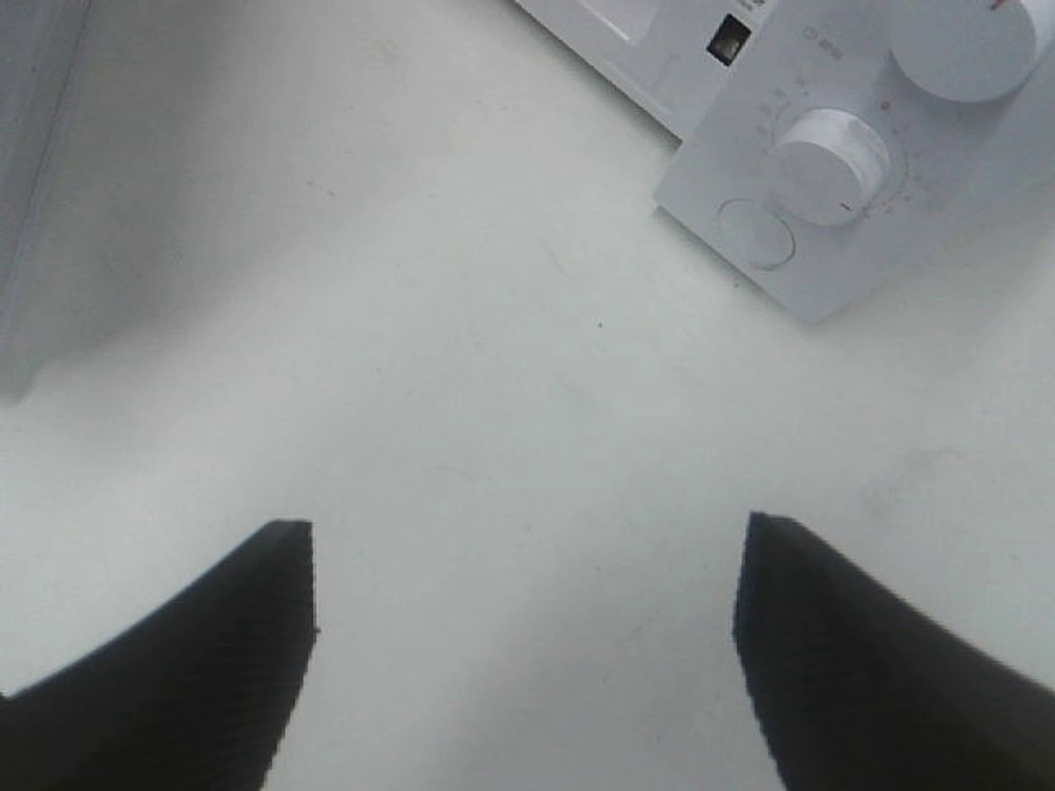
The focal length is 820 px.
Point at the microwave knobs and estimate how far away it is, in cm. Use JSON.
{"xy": [833, 157], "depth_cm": 27.4}
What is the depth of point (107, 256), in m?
0.35
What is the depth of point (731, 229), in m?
0.36
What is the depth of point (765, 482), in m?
0.37
